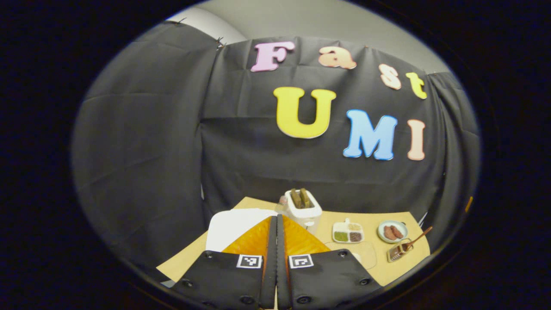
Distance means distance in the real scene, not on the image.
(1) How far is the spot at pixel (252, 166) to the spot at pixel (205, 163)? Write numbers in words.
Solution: Thirty-seven centimetres.
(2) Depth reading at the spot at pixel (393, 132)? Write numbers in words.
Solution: Sixty-four centimetres.
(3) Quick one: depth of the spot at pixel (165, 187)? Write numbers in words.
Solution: Sixty-two centimetres.
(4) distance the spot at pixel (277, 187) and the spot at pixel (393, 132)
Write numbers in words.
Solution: Eighty-nine centimetres.
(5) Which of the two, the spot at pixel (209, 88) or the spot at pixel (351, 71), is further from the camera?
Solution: The spot at pixel (209, 88).
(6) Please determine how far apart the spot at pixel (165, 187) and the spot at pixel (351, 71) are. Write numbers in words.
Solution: One hundred forty-two centimetres.
